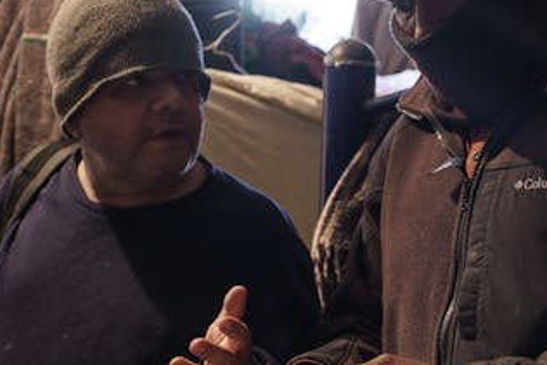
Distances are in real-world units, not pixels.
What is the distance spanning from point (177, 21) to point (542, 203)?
0.83 metres

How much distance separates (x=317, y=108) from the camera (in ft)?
8.00

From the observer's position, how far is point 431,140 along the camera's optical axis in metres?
1.28

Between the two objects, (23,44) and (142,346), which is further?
(23,44)

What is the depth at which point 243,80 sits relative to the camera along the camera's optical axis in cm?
243

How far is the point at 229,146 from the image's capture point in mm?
2409

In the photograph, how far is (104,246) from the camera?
1.72 metres

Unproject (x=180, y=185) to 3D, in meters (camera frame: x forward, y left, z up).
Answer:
(1.75, 0.13, -0.01)

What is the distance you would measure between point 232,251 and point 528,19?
684mm

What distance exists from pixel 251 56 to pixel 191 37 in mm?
900

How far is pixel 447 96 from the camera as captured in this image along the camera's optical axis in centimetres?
122

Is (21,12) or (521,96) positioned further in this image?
(21,12)

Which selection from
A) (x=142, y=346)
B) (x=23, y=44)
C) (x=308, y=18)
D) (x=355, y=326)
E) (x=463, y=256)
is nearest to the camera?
(x=463, y=256)

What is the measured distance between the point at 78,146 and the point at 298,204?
687 mm

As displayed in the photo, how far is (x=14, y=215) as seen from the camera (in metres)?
1.88

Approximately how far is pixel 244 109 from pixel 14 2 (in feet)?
1.82

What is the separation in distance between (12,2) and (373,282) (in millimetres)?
1447

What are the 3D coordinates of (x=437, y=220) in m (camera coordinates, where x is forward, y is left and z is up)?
(1.21, -0.17, -0.04)

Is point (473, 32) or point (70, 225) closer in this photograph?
point (473, 32)

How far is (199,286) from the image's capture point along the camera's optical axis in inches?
65.7

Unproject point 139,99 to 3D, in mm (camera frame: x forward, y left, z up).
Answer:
(1728, 189, 117)

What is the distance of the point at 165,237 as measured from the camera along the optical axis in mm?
1699

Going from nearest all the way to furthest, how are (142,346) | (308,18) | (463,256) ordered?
(463,256) < (142,346) < (308,18)
